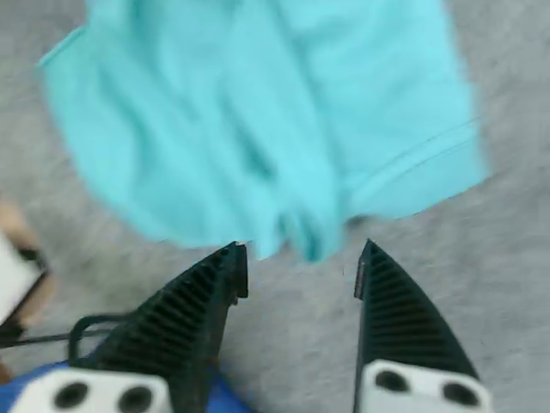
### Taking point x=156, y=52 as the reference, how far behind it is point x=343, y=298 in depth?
About 63 mm

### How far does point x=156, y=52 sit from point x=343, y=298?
About 173 mm

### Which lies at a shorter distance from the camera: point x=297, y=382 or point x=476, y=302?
Point x=476, y=302

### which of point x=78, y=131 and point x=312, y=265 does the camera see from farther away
Point x=312, y=265

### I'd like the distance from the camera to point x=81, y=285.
About 247 mm

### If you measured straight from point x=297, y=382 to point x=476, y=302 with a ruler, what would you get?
About 131 mm

